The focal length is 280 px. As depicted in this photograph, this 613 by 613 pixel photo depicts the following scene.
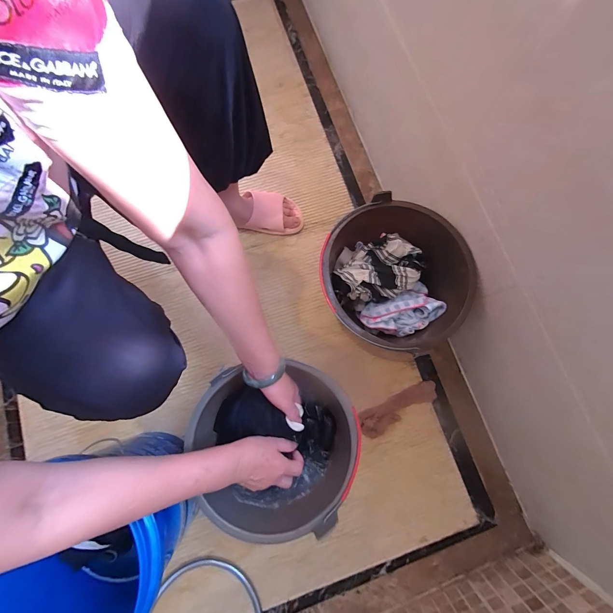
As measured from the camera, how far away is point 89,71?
14.5 cm

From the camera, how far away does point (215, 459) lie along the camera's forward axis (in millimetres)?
370

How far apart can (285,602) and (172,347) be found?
1.846ft

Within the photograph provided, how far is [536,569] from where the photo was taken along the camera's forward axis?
49.6cm

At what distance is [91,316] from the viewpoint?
0.962 feet

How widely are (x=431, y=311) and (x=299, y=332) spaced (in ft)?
0.91

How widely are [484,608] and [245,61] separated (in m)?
0.91

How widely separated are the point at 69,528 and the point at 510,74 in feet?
2.23

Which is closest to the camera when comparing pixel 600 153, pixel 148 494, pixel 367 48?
pixel 600 153

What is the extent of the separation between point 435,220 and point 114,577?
0.82m

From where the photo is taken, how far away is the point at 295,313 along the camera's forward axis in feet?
2.08

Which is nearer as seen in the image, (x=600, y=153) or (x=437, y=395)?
(x=600, y=153)

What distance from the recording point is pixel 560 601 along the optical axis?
43.9 centimetres

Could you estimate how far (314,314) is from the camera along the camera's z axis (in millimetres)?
631

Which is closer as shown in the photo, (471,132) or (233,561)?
(471,132)

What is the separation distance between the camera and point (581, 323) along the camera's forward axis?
346 millimetres

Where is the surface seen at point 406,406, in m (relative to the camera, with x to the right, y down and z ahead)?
(0.212, 0.212, 0.590)

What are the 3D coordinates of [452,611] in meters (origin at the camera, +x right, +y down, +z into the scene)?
(0.256, 0.535, 0.487)

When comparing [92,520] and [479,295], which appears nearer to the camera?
[92,520]

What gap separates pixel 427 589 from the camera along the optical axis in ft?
1.75

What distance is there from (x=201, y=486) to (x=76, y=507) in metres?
0.13

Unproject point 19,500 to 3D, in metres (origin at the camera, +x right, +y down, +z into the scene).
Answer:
(-0.243, 0.164, 0.235)

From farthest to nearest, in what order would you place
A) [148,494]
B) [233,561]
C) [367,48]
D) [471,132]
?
[367,48] > [233,561] > [471,132] > [148,494]
